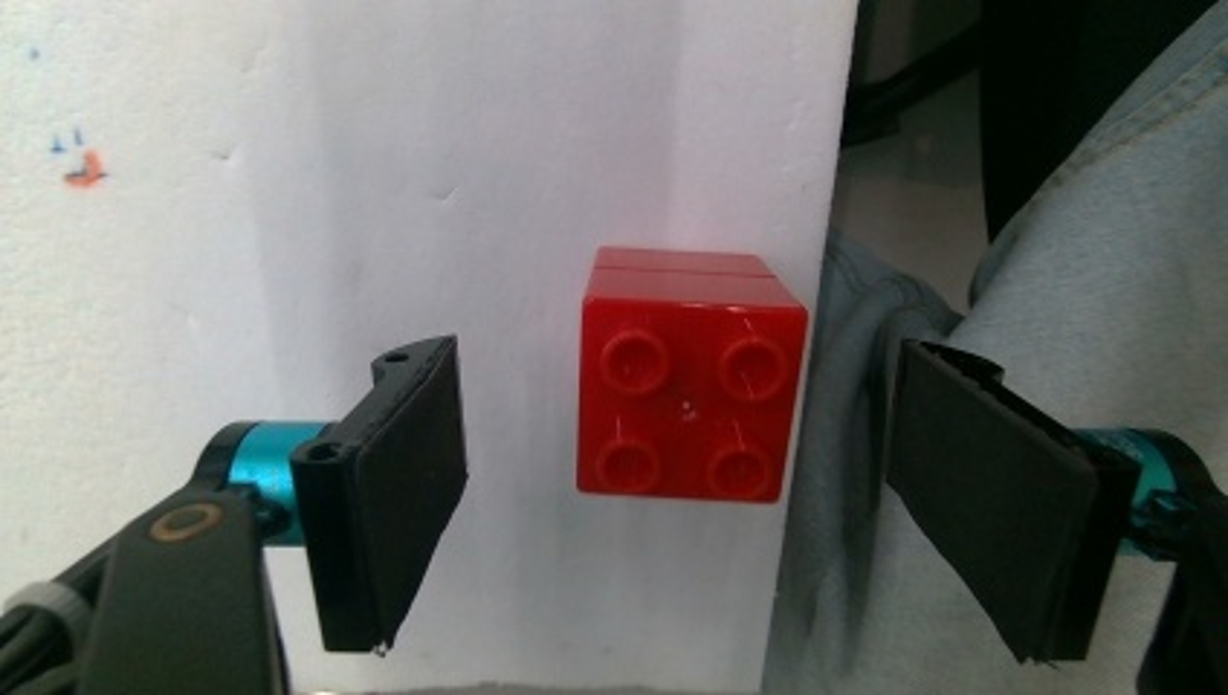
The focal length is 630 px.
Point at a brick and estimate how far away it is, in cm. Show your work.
Location: (690, 377)
Edge pixels: (579, 368), (799, 382)
Size in pixels = sqrt((799 - 579)^2 + (382 - 368)^2) = 220 px
Physical size ≈ 3.1 cm
Distance from the camera = focal length * physical size / size in pixels = 630 * 3.1 / 220 = 8.9 cm
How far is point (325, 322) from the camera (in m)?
0.131
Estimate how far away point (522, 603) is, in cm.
15.1
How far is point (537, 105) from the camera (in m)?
0.117
